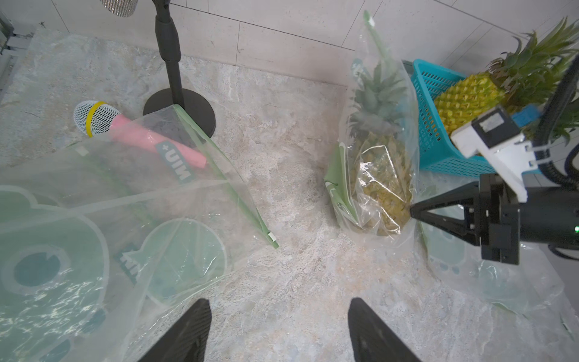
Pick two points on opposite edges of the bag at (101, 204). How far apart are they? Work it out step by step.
Real span ≈ 23.4 cm
Opposite edges: (77, 143), (142, 309)
Span in the image = sqrt((142 - 77)^2 + (309 - 143)^2) = 178 px
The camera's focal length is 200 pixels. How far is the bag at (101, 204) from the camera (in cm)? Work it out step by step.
Depth = focal length * real span / span in the image = 200 * 23.4 / 178 = 26.3 cm
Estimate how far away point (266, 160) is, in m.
0.370
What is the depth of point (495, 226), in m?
0.225
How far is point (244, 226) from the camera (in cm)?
31.3
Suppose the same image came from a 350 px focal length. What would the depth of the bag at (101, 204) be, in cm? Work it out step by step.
Depth = focal length * real span / span in the image = 350 * 23.4 / 178 = 46.0 cm
